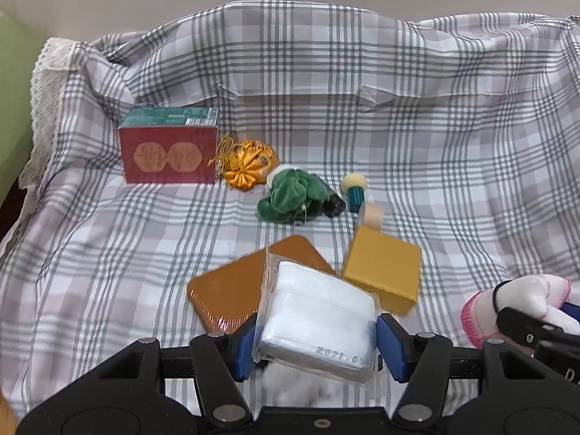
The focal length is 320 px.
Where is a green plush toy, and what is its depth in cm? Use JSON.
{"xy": [298, 195], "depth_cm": 37.7}
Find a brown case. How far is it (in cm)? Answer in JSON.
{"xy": [225, 296], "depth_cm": 29.8}
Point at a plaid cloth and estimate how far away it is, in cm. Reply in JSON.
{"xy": [493, 136], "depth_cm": 45.0}
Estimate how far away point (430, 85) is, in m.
0.393
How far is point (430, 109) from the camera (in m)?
0.433
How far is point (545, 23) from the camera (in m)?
0.345
